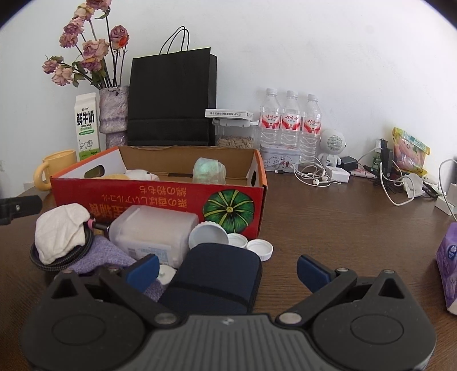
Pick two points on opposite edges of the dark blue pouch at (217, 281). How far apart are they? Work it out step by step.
Actual size ~ 7.0 cm
Endpoints: (175, 274), (258, 289)
Apparent size = sqrt((258 - 175)**2 + (289 - 274)**2) = 84 px
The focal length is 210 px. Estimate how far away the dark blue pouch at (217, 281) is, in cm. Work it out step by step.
Distance from the camera = focal length * actual size / apparent size = 210 * 7.0 / 84 = 17.5 cm
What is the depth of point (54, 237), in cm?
17.1
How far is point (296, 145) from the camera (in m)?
0.59
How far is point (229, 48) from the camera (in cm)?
52.6
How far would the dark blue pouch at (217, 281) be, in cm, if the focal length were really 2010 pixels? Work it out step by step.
Distance from the camera = focal length * actual size / apparent size = 2010 * 7.0 / 84 = 167.5 cm
